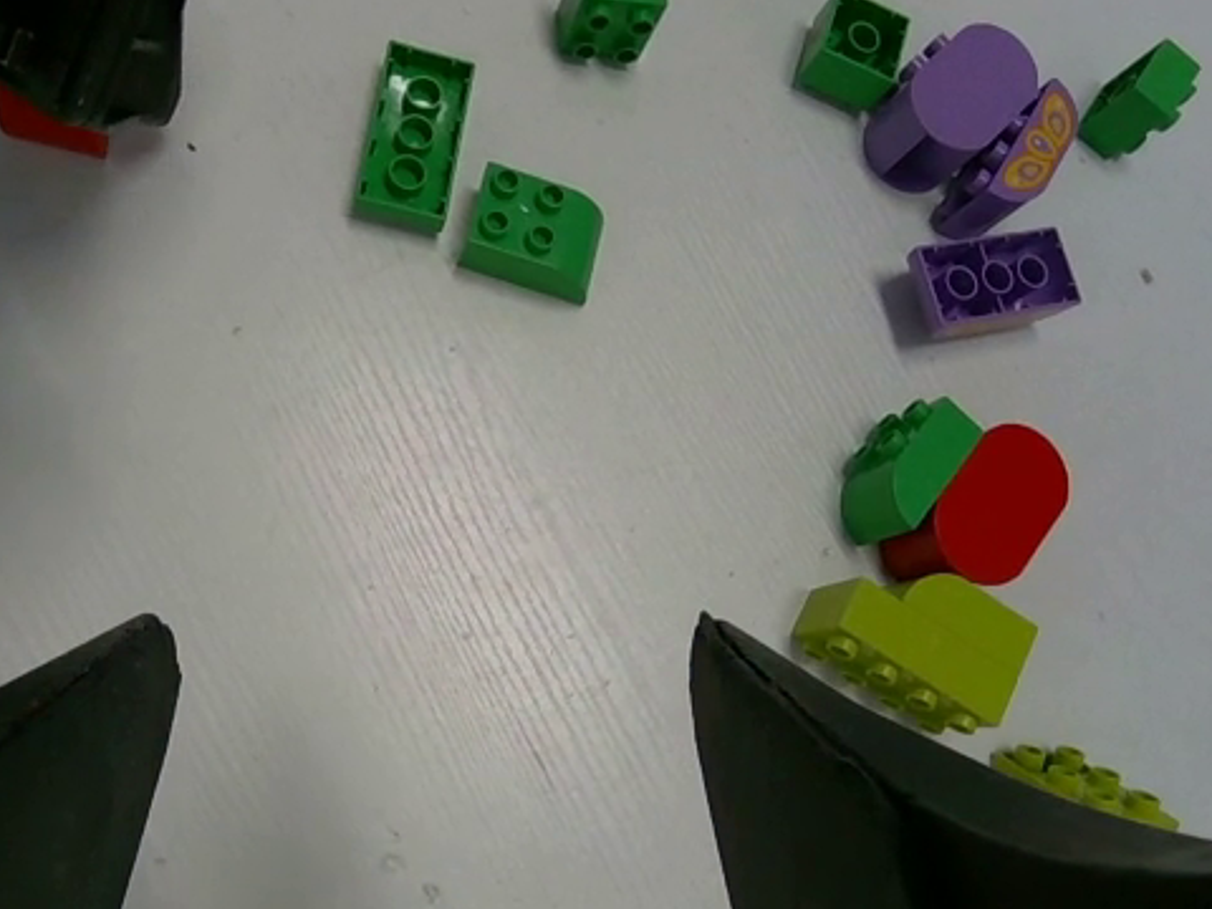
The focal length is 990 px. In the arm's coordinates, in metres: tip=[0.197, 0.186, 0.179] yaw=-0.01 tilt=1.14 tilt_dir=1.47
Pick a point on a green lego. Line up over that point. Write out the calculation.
Green lego: pixel (425, 87)
Where the gripper would land: (342, 710)
Offset right in the image ≈ 0.018 m
Offset up in the image ≈ 0.217 m
Image right, in the arm's axes = (cos(yaw), sin(yaw)) = (cos(-0.01), sin(-0.01)) = (1.000, -0.010)
Image up, in the arm's axes = (-sin(yaw), cos(yaw)) = (0.010, 1.000)
Move = offset right × image right + offset up × image up = 0.018 × (1.000, -0.010) + 0.217 × (0.010, 1.000) = (0.020, 0.217) m
Goal = tip + move = (0.197, 0.186) + (0.020, 0.217) = (0.217, 0.403) m
Distance to move = √(0.020² + 0.217²) = 0.218 m
Lined up before the move (within 0.02 m)? 0.218 ≥ 0.02, so no
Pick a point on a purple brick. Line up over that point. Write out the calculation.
Purple brick: pixel (986, 286)
Where the gripper would land: (342, 710)
Offset right in the image ≈ 0.226 m
Offset up in the image ≈ 0.158 m
Image right, in the arm's axes = (cos(yaw), sin(yaw)) = (cos(-0.01), sin(-0.01)) = (1.000, -0.010)
Image up, in the arm's axes = (-sin(yaw), cos(yaw)) = (0.010, 1.000)
Move = offset right × image right + offset up × image up = 0.226 × (1.000, -0.010) + 0.158 × (0.010, 1.000) = (0.228, 0.156) m
Goal = tip + move = (0.197, 0.186) + (0.228, 0.156) = (0.425, 0.342) m
Distance to move = √(0.228² + 0.156²) = 0.276 m
Lined up before the move (within 0.02 m)? 0.276 ≥ 0.02, so no
